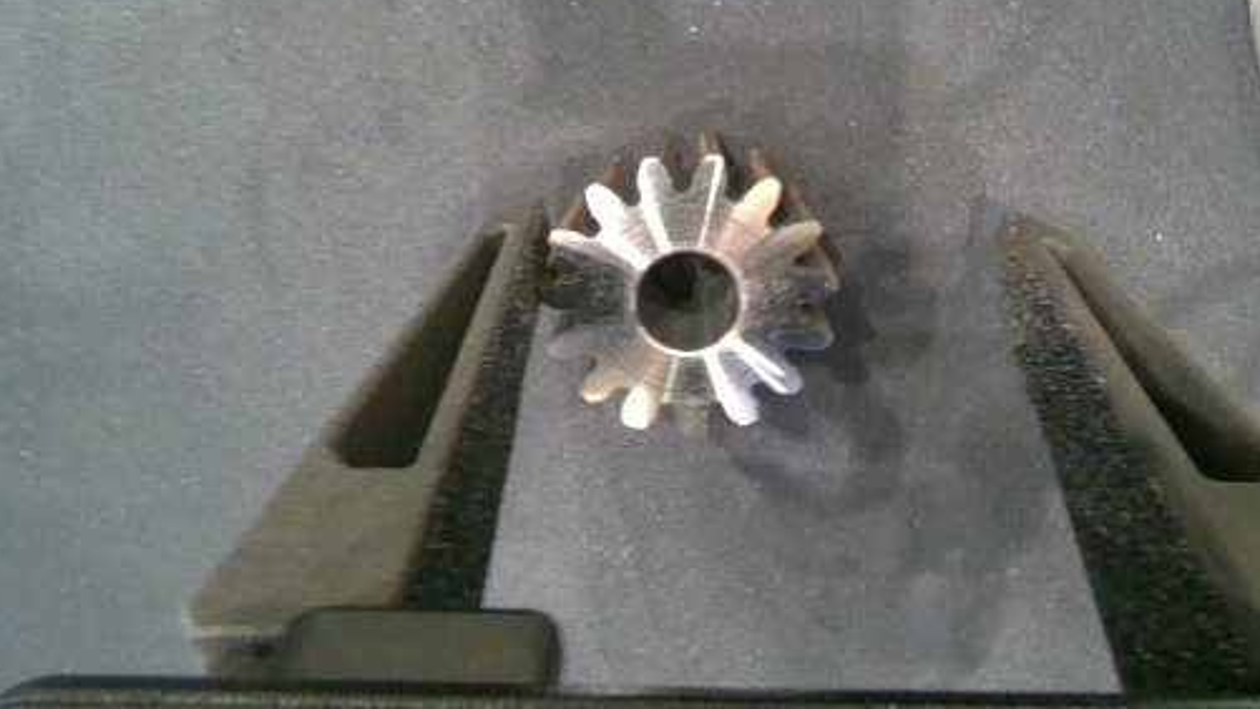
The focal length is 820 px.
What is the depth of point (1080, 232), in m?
0.14
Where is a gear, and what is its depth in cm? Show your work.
Location: (707, 280)
Opposite edges: (577, 285), (836, 285)
Span in pixels = 836 − 577 = 259 px
Real span ≈ 3.6 cm
Distance = focal length × real span / span in pixels = 820 × 3.6 / 259 = 11.4 cm
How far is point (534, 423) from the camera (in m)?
0.15
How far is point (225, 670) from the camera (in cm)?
6.3
